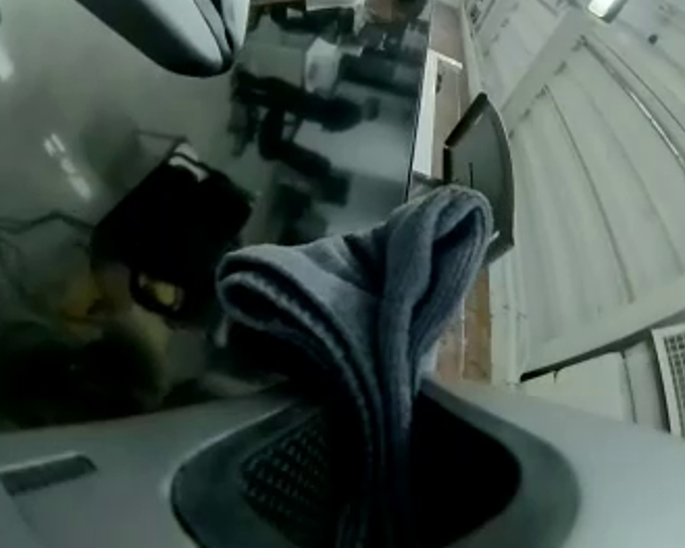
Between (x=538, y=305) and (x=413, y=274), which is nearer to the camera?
(x=413, y=274)

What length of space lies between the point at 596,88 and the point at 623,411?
5.768ft

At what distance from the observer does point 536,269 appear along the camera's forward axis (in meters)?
1.57

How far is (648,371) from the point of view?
0.63 metres

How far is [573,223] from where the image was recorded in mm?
1363

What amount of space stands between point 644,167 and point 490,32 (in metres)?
3.40

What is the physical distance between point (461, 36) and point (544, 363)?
13.171ft

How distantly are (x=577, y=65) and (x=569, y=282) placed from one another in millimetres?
1507

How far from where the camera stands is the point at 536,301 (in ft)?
4.92

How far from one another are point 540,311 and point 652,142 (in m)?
0.99

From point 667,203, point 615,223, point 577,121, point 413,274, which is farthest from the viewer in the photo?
point 577,121

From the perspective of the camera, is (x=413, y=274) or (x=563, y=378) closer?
(x=413, y=274)

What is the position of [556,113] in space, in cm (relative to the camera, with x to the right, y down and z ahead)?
(144.2, -105.4, 163.9)

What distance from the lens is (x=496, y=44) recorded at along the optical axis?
2.89 meters

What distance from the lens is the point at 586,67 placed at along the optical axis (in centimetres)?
136.8

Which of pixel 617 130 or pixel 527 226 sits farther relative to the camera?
pixel 527 226

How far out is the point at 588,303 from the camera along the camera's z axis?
116.4 cm

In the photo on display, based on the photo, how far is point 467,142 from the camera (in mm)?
366

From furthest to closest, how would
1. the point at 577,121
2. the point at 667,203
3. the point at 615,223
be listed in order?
1. the point at 577,121
2. the point at 615,223
3. the point at 667,203

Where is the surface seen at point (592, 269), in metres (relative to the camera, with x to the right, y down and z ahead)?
(1.140, 0.015, 1.185)

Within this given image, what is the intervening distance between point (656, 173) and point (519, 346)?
0.95m

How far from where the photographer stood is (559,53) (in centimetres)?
155.3

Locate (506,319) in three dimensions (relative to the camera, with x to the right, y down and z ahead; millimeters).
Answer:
(674, 206, 1199)
